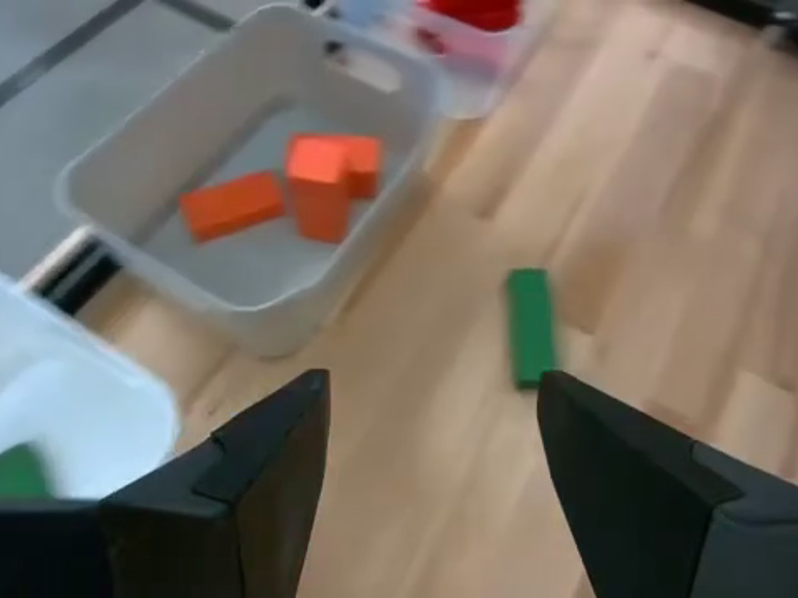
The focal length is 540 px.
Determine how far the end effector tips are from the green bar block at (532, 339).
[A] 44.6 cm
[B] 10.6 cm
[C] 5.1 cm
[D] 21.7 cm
[D]

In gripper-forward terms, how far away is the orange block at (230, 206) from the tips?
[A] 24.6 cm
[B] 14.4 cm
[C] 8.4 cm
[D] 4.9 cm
[A]

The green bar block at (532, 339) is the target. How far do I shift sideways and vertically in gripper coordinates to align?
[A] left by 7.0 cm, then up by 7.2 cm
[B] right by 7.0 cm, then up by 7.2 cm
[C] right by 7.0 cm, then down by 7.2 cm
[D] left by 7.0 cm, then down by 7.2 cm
[C]

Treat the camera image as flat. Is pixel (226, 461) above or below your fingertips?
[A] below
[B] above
[A]

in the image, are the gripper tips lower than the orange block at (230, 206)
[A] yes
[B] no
[A]

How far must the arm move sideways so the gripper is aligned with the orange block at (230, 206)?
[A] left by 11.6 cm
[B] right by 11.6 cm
[A]

